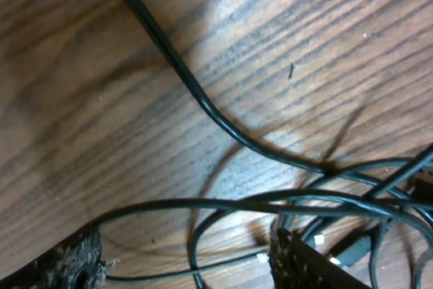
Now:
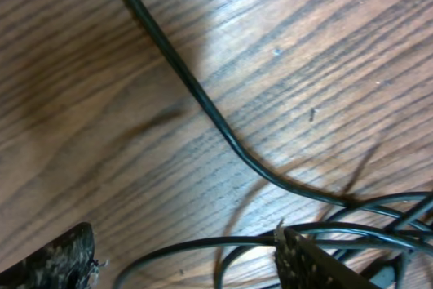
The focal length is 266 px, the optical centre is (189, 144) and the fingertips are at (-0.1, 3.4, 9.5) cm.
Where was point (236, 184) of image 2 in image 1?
[208, 147]
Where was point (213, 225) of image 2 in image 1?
[185, 192]
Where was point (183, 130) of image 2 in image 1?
[147, 86]
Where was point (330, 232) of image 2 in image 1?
[309, 199]
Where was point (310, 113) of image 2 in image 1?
[289, 68]
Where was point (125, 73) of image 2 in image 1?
[77, 15]
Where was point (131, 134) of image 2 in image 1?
[89, 89]
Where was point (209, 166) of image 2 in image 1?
[178, 127]
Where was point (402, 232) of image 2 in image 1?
[381, 199]
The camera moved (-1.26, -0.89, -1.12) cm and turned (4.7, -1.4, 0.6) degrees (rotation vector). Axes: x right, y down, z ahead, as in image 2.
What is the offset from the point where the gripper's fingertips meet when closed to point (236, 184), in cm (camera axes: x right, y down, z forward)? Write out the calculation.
Same point in image 1: (208, 147)
Lens distortion: small
Corrected for the turn = (208, 147) rotated by (-4.7, 1.4, -0.6) degrees = (215, 169)
Parallax in x = 215 - 236 = -21 px
Pixels from centre = 215 - 189 = 26 px
Depth = (focal length · move right - pixels from centre · move ahead) / parallax = (266 · (-1.26) - 26 · (-1.12)) / (-21) = (-335.16 - (-29.12)) / (-21) = -306.04 / (-21) = 14.6 cm
Right of the camera = (x - centre x) · depth / focal length = (236 - 189) · 14.6 / 266 = 2.6 cm
Down from the camera = (y - centre y) · depth / focal length = (184 - 144) · 14.6 / 266 = 2.2 cm
Offset = (right, down, depth) - fingertips = (2.6, 2.2, 14.6) - (-0.1, 3.4, 9.5) = (2.7, -1.2, 5.1) cm
If I closed now, would that point be between the fingertips? no
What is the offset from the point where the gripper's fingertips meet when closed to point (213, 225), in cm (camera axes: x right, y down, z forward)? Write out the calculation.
Same point in image 1: (185, 192)
Lens distortion: small
Corrected for the turn = (185, 192) rotated by (-4.7, 1.4, -0.6) degrees = (192, 215)
Parallax in x = 192 - 213 = -21 px
Pixels from centre = 192 - 189 = 3 px
Depth = (focal length · move right - pixels from centre · move ahead) / parallax = (266 · (-1.26) - 3 · (-1.12)) / (-21) = (-335.16 - (-3.36)) / (-21) = -331.8 / (-21) = 15.8 cm
Right of the camera = (x - centre x) · depth / focal length = (213 - 189) · 15.8 / 266 = 1.4 cm
Down from the camera = (y - centre y) · depth / focal length = (225 - 144) · 15.8 / 266 = 4.8 cm
Offset = (right, down, depth) - fingertips = (1.4, 4.8, 15.8) - (-0.1, 3.4, 9.5) = (1.5, 1.4, 6.3) cm
If I closed now, would that point be between the fingertips? no
